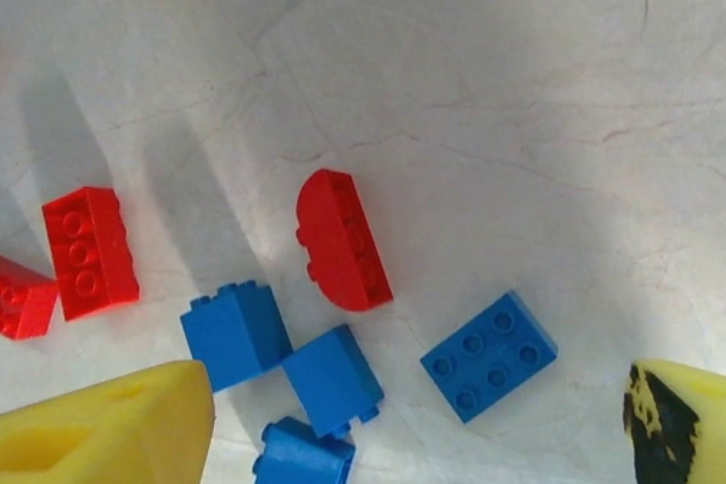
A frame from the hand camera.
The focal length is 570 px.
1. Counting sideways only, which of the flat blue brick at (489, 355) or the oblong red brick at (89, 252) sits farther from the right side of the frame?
the oblong red brick
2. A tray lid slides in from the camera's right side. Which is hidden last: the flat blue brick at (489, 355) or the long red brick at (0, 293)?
the long red brick
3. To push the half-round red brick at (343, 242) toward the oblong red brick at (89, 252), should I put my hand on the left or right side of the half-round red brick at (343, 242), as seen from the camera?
right
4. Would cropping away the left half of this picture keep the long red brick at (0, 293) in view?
no
